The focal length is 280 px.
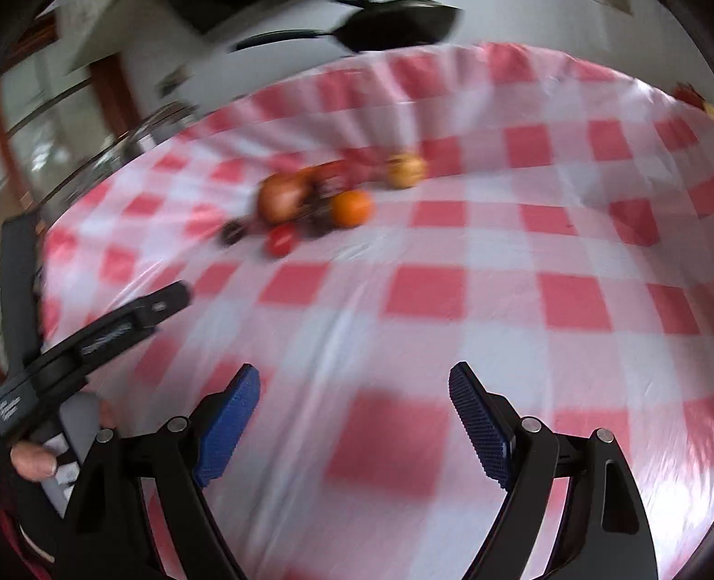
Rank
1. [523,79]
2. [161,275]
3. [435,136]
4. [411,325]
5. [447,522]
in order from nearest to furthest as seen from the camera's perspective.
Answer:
[447,522] < [411,325] < [523,79] < [435,136] < [161,275]

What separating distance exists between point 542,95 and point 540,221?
0.15m

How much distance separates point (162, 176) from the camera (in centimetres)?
35.1

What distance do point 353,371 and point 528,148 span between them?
11.93 inches

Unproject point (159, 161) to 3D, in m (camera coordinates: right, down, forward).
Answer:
(-0.339, -0.224, 0.359)

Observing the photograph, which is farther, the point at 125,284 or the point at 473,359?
the point at 125,284

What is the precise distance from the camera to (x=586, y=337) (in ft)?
0.44

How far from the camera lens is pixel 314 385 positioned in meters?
0.16

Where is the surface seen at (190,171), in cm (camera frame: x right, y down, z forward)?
(-27.4, -19.8, 37.6)

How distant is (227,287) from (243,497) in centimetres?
20.1

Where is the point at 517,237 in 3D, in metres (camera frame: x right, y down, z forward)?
(0.141, -0.046, 0.216)

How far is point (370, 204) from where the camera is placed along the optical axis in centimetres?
27.0

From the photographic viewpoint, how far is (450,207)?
273 mm

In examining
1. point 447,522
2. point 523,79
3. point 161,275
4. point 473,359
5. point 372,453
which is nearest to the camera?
point 447,522

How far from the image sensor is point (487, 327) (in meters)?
0.16

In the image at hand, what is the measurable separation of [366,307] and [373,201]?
0.17 meters

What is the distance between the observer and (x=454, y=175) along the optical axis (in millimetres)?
310

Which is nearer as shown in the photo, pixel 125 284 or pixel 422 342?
pixel 422 342

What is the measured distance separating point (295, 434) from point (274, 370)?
0.05 metres

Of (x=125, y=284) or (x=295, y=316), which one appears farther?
(x=125, y=284)

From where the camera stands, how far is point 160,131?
0.71 meters

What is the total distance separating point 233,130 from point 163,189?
14.6 centimetres

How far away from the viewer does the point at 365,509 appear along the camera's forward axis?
104mm
